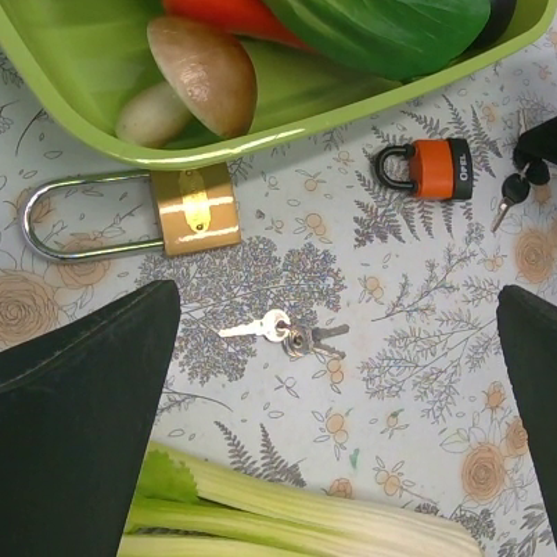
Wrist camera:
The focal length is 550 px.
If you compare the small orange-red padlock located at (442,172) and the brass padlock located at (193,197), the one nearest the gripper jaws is the brass padlock.
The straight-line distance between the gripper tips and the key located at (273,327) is 0.20 meters.
